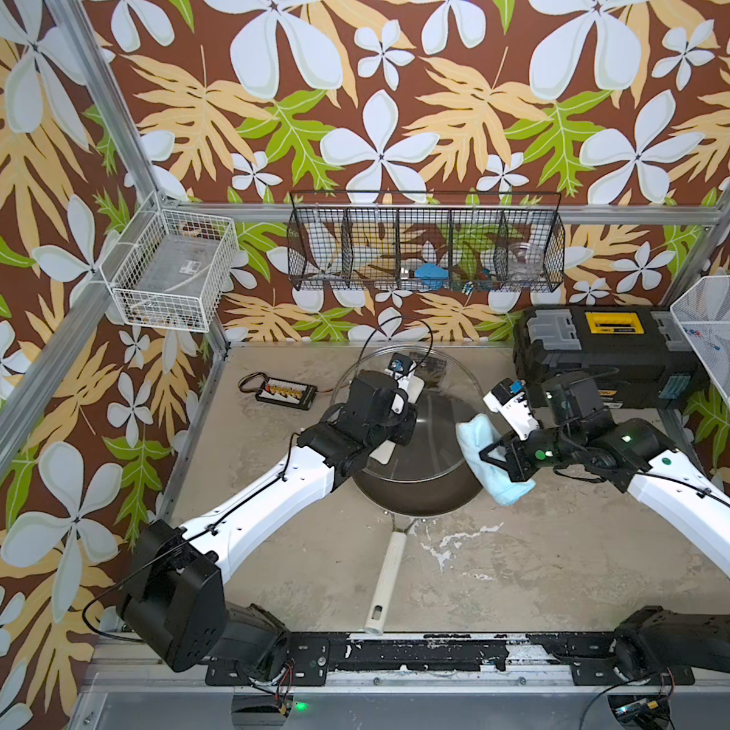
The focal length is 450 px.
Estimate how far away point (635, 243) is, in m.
1.029
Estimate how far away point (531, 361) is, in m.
0.994
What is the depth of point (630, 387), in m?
1.016
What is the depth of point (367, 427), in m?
0.620
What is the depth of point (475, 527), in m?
0.907
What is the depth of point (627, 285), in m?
1.126
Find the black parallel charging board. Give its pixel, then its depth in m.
(275, 390), 1.108 m
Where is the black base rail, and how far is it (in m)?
(333, 656), 0.763 m
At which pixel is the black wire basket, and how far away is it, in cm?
(400, 240), 99.1 cm
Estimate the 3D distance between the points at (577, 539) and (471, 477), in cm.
30.0
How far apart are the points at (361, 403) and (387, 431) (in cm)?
10.0
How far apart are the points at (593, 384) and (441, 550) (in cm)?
47.7
